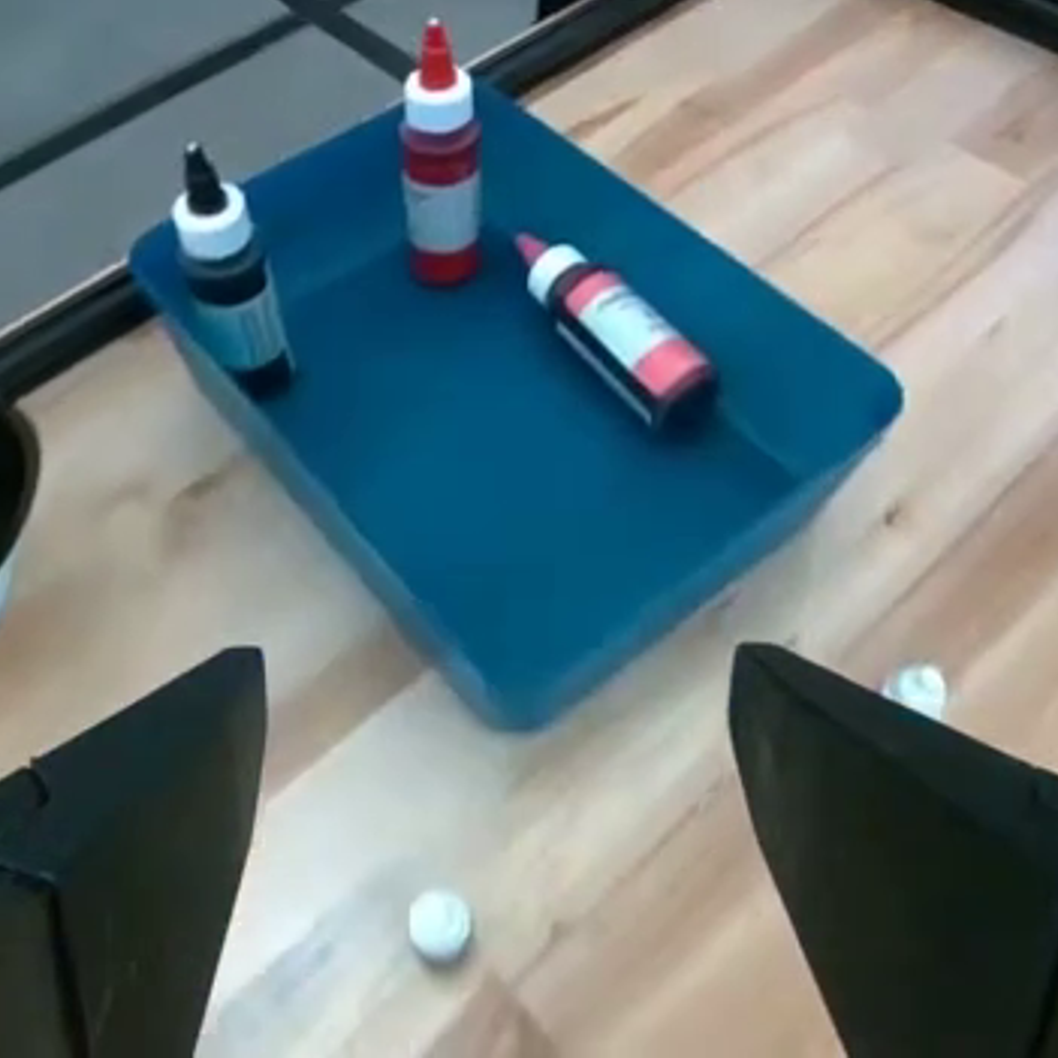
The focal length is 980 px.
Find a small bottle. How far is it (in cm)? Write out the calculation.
Position in the image: (224, 263)
Endpoints: (188, 280), (267, 260)
Apparent size = √((267 − 188)² + (280 − 260)²) = 81 px
Physical size ≈ 3.1 cm
Distance = focal length × physical size ÷ apparent size = 980 × 3.1 ÷ 81 = 37.5 cm
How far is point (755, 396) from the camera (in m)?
0.40
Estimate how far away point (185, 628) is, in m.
0.38
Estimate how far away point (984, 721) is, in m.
0.34
